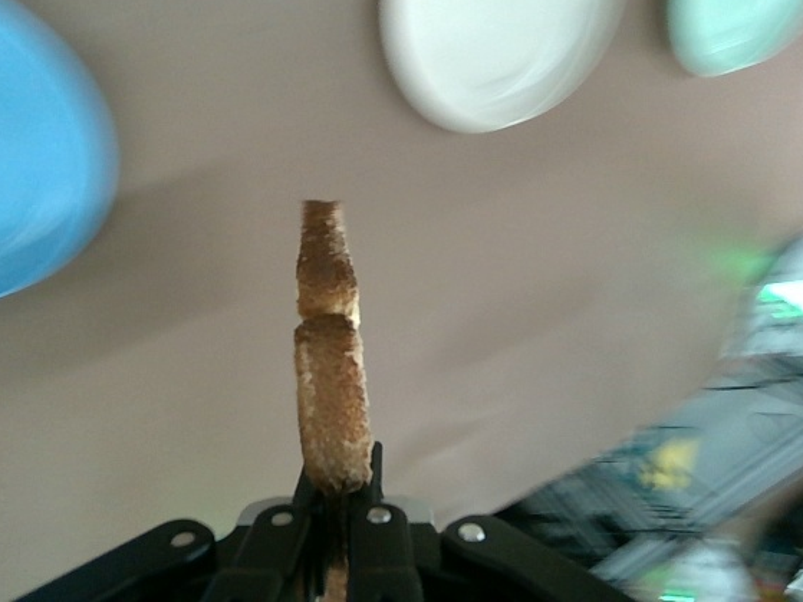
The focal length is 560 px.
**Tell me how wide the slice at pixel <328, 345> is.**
17mm.

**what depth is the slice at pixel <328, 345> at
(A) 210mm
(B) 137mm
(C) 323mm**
(B)

